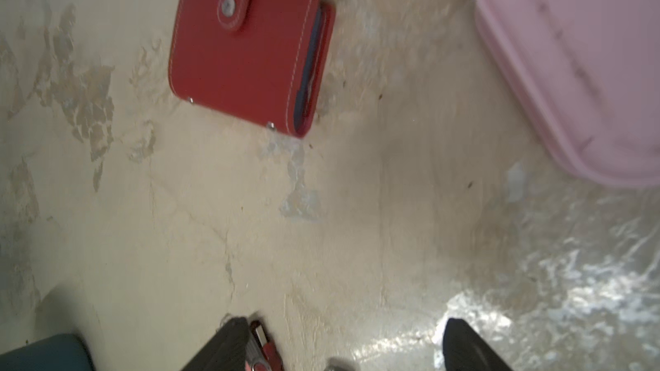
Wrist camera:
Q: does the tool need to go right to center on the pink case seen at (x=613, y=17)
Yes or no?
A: Yes.
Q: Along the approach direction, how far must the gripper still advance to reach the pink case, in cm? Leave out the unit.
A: 2.9
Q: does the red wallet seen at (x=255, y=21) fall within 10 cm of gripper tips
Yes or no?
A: No.
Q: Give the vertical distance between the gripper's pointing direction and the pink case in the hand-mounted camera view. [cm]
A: up: 9.1
